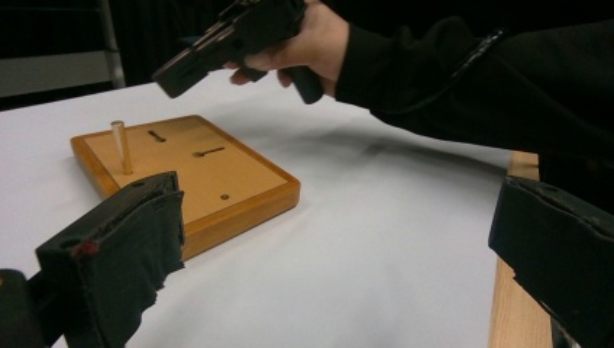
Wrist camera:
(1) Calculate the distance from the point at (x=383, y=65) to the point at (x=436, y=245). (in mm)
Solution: 162
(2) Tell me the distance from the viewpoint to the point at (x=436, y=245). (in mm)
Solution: 230
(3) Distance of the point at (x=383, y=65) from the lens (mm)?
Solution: 284
